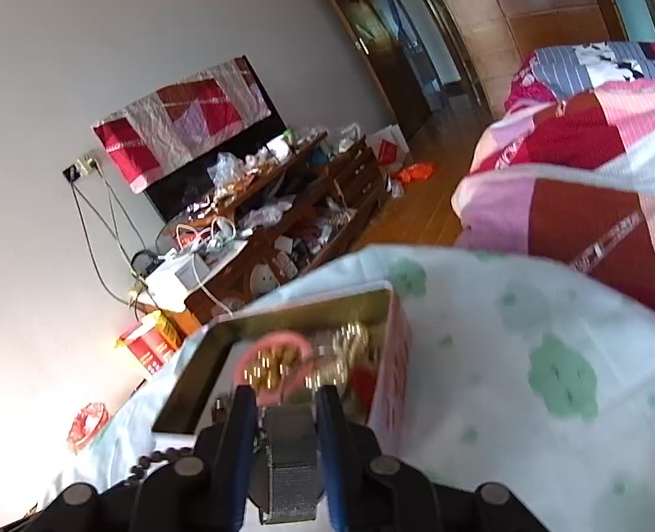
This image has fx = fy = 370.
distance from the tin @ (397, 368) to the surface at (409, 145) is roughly 299.9 centimetres
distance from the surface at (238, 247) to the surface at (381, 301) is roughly 105.8 centimetres
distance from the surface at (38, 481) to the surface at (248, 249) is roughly 140.5 centimetres
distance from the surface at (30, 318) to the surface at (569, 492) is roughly 163.3 centimetres
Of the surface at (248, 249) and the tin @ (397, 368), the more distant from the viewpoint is the surface at (248, 249).
